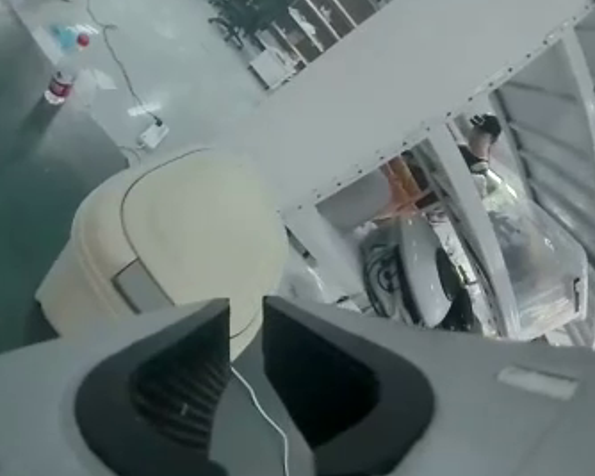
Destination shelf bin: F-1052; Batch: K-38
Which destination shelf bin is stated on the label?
The destination shelf bin is F-1052.
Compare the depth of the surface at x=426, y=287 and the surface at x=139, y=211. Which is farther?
The surface at x=426, y=287
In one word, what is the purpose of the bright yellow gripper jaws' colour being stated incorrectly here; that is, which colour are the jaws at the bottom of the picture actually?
Black
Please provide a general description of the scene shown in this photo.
The photo shows an indoor space seen at a tilt, with the dark jaws of a gripper at the bottom edge. A rounded, cream-coloured object lies to the left of centre, and a pale metal shelving unit holding assorted items stands on the right. A bottle and some cables are visible towards the upper left.
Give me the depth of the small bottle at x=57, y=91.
~45 cm
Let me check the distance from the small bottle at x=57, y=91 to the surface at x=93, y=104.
~64 cm
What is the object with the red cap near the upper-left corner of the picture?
A plastic bottle
